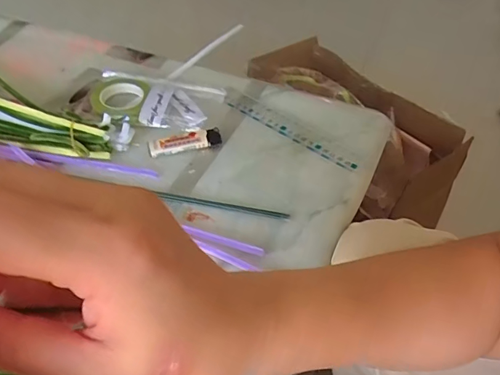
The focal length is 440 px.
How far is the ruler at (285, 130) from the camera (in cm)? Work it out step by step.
Opposite edges: (226, 93), (358, 165)
Physical size: about 17.3 cm
Size in pixels = sqrt((358 - 226)^2 + (165 - 93)^2) = 150 px
Depth = focal length * physical size / size in pixels = 440 * 17.3 / 150 = 50.7 cm
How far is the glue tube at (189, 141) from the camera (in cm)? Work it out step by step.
Opposite edges: (148, 148), (221, 136)
Physical size: about 8.1 cm
Size in pixels = sqrt((221 - 148)^2 + (148 - 136)^2) = 74 px
Depth = focal length * physical size / size in pixels = 440 * 8.1 / 74 = 48.2 cm
